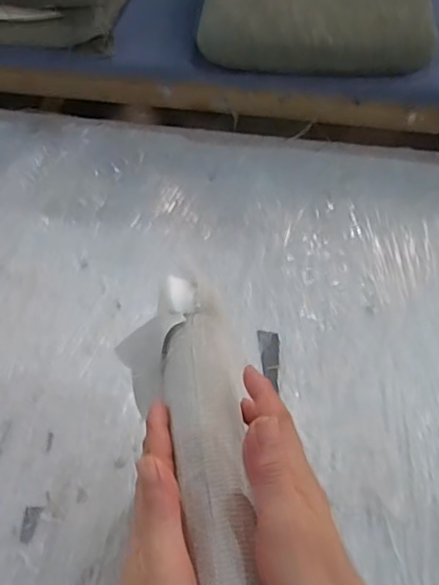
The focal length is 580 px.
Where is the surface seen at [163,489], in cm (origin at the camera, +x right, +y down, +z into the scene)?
(-3.4, 11.9, 34.5)

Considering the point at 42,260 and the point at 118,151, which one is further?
the point at 118,151

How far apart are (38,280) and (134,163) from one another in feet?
1.10

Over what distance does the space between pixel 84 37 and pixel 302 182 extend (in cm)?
51.5

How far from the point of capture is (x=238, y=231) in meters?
1.09

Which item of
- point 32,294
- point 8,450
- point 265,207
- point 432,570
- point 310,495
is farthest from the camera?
point 265,207

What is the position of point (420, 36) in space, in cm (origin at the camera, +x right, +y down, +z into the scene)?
(35.5, -45.4, 109.9)

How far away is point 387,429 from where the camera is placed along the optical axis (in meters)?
0.86

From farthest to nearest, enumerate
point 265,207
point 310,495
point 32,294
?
point 265,207 → point 32,294 → point 310,495

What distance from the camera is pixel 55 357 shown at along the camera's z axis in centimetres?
92.4

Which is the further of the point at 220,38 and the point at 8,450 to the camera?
the point at 220,38

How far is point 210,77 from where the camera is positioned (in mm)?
1215

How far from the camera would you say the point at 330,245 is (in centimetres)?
105.4

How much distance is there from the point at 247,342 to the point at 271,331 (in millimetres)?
44

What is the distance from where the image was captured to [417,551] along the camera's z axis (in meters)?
0.76

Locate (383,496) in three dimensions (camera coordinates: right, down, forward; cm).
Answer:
(22.1, 27.8, 79.6)

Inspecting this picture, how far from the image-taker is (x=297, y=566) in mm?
316

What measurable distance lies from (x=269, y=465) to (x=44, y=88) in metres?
1.18

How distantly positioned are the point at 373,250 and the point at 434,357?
0.22 metres

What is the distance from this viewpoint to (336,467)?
31.96 inches

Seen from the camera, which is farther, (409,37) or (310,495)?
(409,37)

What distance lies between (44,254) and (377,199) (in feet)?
2.06

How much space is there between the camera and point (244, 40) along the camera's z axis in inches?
44.54
